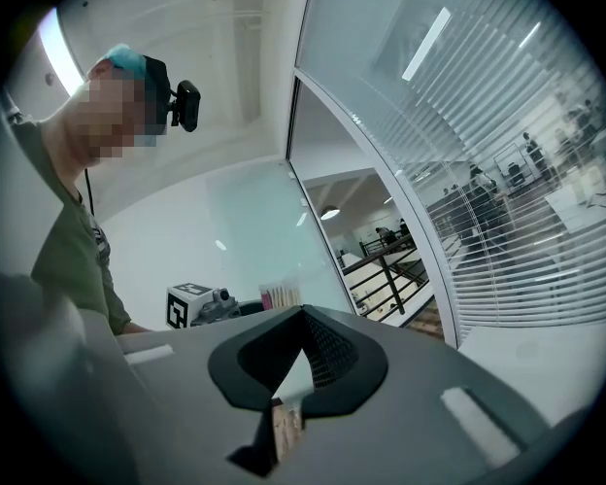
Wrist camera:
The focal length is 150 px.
Let me know the depth of pixel (426,198). Round it. Tell me briefly.
Answer:
The range from the camera to pixel (426,198) is 37cm.
depth of pixel (207,219)
Round it. Tell me briefly.
Answer:
Pixel (207,219) is at a depth of 116cm.
What is the depth value of pixel (420,330)? Round it. Tell me briefly.
Answer:
The range from the camera to pixel (420,330) is 120cm.
